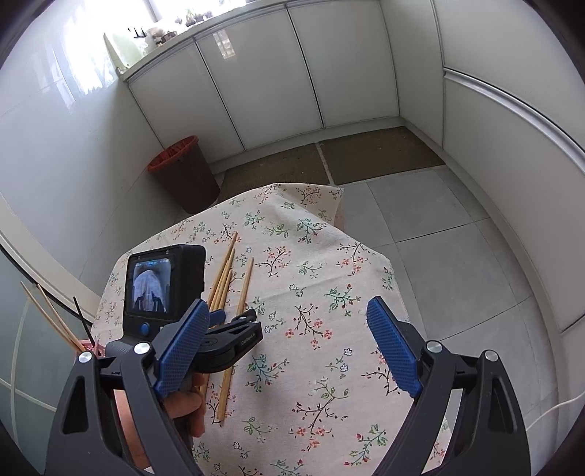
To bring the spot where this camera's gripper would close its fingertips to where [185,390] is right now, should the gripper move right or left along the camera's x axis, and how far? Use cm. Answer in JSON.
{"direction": "left", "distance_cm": 7.1}

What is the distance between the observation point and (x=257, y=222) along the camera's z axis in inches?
15.27

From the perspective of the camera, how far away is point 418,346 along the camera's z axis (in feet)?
0.24

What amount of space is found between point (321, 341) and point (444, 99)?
0.80m

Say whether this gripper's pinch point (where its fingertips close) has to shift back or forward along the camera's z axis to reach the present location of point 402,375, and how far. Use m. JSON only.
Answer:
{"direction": "back", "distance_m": 0.059}

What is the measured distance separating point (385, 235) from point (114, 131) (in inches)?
43.07

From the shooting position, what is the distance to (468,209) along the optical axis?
0.56 metres

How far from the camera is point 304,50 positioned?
0.68 meters

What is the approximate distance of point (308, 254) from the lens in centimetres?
32.2

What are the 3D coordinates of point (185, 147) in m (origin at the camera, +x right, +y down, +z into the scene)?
(-0.403, -0.375, 0.766)

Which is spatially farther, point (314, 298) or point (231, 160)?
point (231, 160)

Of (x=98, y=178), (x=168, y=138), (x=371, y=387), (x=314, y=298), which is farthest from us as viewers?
(x=168, y=138)

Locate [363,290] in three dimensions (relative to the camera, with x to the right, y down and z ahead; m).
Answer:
(0.091, 0.057, 0.258)

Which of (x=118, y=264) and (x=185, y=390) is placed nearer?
(x=185, y=390)

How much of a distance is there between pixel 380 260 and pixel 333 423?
0.22 meters

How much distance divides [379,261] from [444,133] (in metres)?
0.66

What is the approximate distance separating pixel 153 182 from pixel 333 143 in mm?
880

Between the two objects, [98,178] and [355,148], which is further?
[355,148]

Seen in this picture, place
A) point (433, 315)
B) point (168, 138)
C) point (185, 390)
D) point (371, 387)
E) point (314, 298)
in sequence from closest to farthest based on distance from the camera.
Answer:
point (185, 390) < point (371, 387) < point (314, 298) < point (433, 315) < point (168, 138)

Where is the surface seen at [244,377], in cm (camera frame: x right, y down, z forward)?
(-5.2, 15.9, 23.0)

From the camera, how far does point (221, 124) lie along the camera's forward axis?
36.45 inches

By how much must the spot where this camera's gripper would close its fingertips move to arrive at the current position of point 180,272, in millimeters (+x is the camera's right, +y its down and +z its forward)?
(-78, -15, 18)

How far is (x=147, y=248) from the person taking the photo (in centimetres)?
45.4

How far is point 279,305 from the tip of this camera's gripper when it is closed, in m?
0.16

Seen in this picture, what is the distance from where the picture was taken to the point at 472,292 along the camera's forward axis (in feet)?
1.36

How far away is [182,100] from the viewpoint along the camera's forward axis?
2.632 ft

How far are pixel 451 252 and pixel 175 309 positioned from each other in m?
0.64
